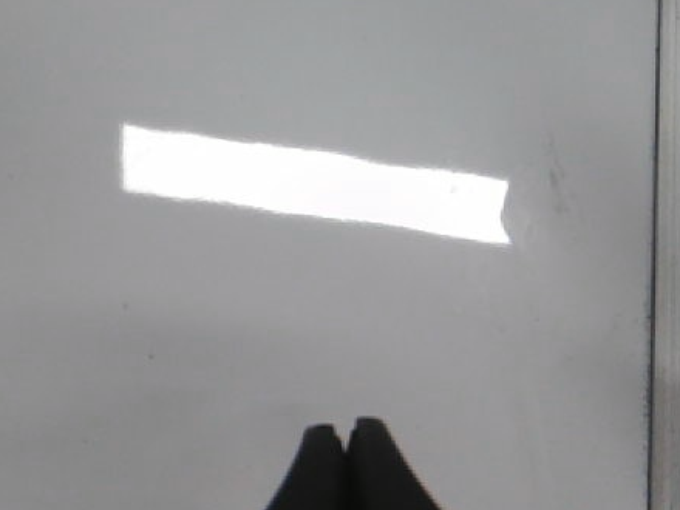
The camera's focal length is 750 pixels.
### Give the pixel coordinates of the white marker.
not in view

